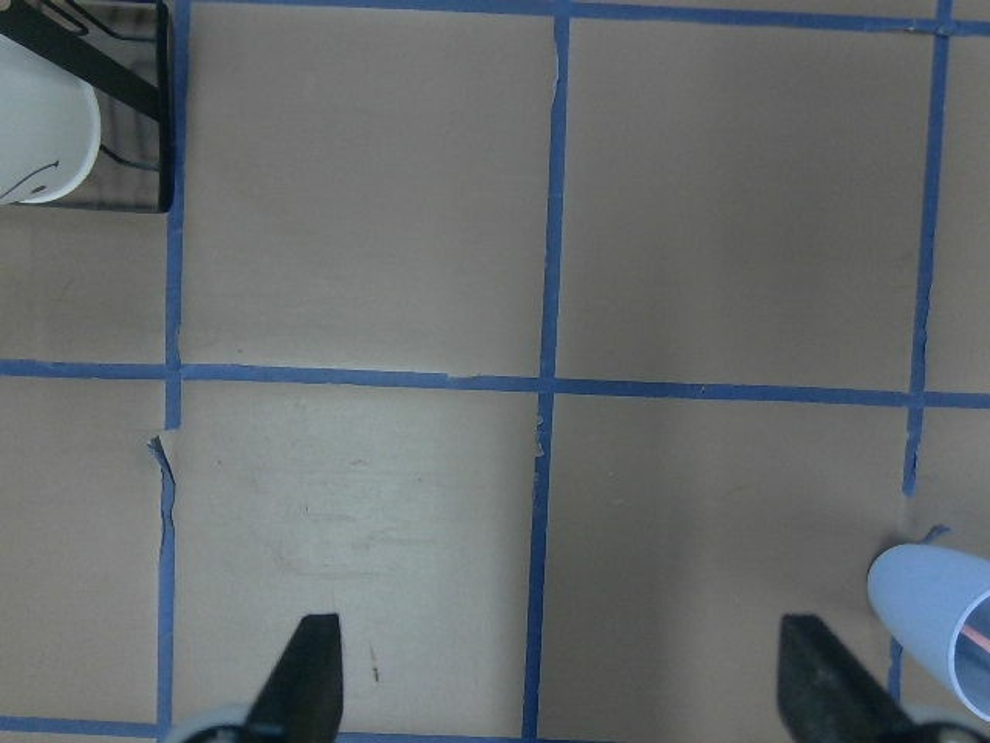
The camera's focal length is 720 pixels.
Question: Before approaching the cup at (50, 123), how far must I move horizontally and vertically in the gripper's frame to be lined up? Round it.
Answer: Shift 9 inches to the left and 6 inches up.

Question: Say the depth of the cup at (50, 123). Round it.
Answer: That's 14 inches.

